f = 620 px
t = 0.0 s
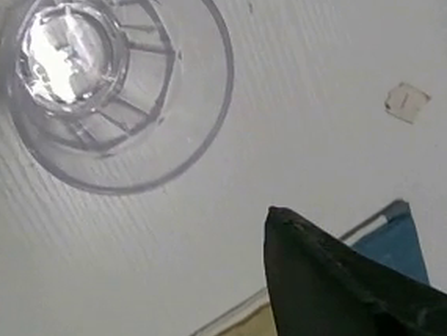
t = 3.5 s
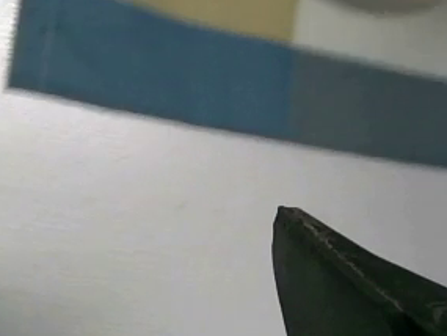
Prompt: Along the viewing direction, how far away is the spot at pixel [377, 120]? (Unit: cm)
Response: 44.4

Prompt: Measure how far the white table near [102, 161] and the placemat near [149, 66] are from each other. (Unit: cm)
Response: 6.6

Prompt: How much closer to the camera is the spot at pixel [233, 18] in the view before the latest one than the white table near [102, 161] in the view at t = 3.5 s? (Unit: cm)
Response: 5.1

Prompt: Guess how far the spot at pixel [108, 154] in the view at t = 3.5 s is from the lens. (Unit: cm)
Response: 37.6

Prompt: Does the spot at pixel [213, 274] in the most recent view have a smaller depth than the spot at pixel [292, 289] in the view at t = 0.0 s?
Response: no

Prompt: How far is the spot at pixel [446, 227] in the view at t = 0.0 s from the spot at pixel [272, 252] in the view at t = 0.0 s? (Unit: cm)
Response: 32.2

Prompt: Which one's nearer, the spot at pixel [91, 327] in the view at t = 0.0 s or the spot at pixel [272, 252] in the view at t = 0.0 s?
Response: spot at pixel [272, 252] in the view at t = 0.0 s

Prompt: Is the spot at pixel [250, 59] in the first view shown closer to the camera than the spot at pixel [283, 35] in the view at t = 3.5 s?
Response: yes

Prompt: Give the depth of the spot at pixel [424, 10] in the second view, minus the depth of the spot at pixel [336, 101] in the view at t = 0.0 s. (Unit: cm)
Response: 9.0

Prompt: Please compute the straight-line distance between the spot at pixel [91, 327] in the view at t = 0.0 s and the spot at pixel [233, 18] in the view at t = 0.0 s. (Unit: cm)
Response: 18.1

